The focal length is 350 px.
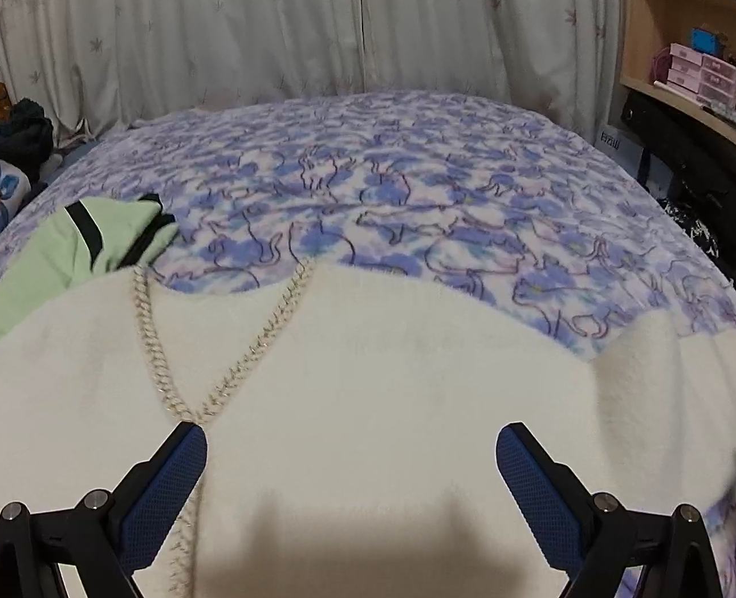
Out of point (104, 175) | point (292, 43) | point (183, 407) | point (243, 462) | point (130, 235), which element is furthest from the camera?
point (292, 43)

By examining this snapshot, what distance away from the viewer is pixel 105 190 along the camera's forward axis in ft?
1.722

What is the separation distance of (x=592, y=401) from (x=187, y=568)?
29.8 centimetres

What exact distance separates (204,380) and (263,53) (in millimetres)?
1156

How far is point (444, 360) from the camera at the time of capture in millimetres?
255

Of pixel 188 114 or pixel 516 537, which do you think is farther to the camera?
pixel 188 114

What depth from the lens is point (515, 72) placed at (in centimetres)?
97.2

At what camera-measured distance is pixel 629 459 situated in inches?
6.65

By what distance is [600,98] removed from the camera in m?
0.882

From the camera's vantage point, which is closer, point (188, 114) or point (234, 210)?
point (234, 210)

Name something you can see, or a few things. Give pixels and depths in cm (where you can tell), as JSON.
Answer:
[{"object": "pale patterned curtains", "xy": [293, 21]}, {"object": "fluffy cream cardigan", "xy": [378, 397], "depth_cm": 23.3}, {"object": "purple-and-white floral cover", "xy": [407, 180], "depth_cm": 48.8}]

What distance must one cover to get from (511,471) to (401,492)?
0.357ft

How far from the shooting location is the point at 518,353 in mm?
261

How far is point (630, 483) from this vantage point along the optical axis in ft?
0.519

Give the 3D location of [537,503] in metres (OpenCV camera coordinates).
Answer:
(0.047, 0.053, 0.075)

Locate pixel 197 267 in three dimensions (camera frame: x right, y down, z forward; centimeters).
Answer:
(-18.6, -3.8, 35.4)

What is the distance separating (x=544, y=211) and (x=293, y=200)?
349mm

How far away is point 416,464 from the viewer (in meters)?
0.195
